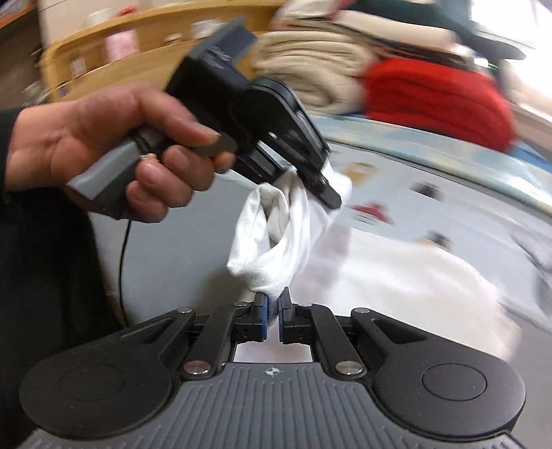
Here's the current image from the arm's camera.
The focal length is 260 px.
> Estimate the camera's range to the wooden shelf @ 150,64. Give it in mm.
837
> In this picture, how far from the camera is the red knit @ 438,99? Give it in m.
0.637
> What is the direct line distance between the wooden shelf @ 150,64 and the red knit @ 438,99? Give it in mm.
1118
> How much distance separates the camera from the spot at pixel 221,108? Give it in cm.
15.5
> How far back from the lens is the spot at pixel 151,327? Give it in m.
0.077
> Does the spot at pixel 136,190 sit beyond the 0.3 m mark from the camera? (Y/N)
N
